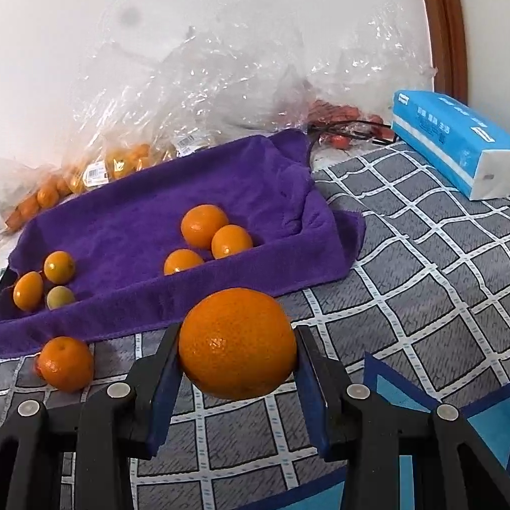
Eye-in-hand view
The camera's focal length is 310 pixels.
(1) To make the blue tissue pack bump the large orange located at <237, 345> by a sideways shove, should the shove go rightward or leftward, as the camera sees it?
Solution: Leftward.
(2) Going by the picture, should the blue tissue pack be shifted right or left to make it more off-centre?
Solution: Right.
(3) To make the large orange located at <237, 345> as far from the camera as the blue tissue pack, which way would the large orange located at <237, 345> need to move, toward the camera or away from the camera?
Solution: Away from the camera.
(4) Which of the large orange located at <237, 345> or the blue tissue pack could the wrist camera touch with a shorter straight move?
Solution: The large orange.
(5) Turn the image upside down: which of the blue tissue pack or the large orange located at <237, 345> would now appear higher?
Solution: The large orange.
